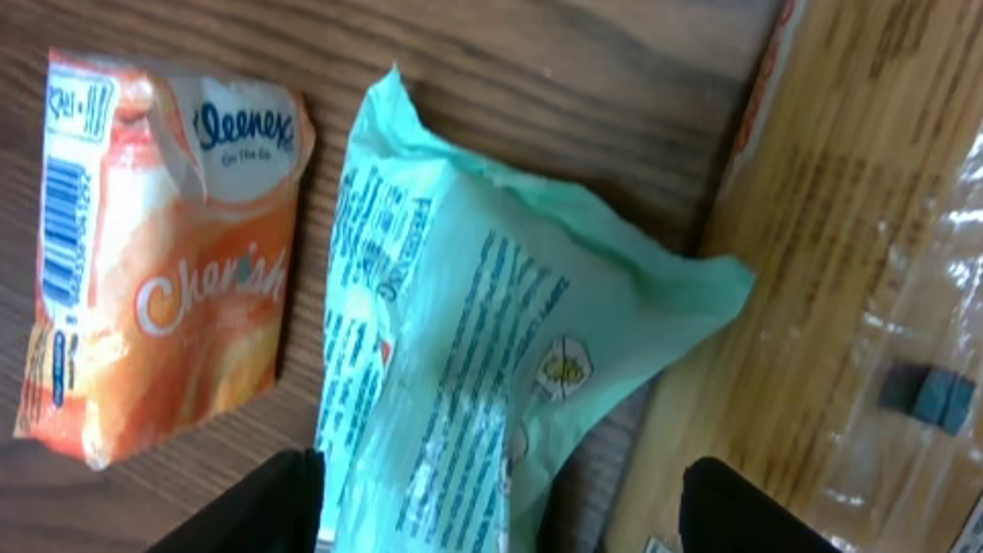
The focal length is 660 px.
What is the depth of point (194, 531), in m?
0.068
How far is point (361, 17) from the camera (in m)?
0.153
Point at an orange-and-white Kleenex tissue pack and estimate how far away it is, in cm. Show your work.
Pixel: (176, 143)
Edges: (144, 447), (185, 67)
Apparent size = sqrt((185 - 144)^2 + (447 - 67)^2) = 382 px
Actual size ≈ 7.3 cm
Distance = focal length * actual size / apparent size = 660 * 7.3 / 382 = 12.6 cm
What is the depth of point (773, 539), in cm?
6.7
